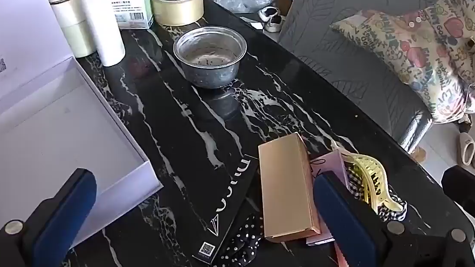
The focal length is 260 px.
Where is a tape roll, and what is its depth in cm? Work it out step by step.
Position in the image: (178, 4)
Edges: (152, 6), (203, 3)
Span in the image = √((203 − 152)² + (6 − 3)²) = 51 px
Physical span ≈ 9.8 cm
Distance from the camera = focal length × physical span ÷ span in the image = 260 × 9.8 ÷ 51 = 50.0 cm
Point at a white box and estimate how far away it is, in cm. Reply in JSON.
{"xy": [32, 121], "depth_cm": 34.0}
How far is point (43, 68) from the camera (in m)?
0.329
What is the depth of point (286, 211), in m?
0.206
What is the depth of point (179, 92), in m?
0.372
